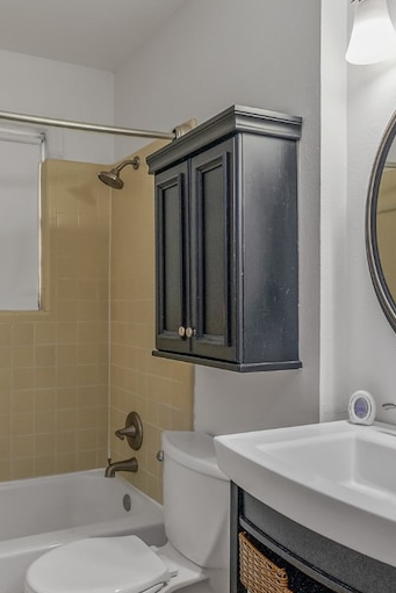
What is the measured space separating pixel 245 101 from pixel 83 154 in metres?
1.25

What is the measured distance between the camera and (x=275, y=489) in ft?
3.70

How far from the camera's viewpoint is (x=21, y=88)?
2.83 meters

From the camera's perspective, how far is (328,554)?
3.49 ft

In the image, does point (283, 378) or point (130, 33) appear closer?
point (283, 378)

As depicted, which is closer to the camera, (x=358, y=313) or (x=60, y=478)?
(x=358, y=313)

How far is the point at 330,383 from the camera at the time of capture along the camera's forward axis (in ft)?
5.52

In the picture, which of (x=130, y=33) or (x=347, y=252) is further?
(x=130, y=33)

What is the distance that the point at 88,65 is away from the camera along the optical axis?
298 centimetres

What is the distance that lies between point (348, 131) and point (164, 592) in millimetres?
1494

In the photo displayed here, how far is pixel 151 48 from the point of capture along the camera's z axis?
268 centimetres

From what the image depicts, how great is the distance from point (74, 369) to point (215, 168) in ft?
5.18

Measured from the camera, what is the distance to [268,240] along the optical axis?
171 centimetres

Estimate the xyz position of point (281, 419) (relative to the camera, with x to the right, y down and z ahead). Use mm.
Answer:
(255, 380, 1824)

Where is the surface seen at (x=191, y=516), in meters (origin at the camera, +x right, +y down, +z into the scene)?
(-0.03, 0.73, 1.93)

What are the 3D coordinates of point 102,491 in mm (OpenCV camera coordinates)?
(-468, 948, 2805)

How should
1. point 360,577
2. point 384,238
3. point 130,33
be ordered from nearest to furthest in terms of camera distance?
point 360,577, point 384,238, point 130,33

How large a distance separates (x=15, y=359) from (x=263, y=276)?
5.18ft

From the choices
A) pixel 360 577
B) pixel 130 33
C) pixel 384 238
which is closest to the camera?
pixel 360 577

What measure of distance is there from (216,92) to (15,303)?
142cm

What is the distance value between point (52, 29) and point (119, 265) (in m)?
1.16

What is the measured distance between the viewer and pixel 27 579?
1722 mm

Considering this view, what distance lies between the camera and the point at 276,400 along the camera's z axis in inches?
72.7
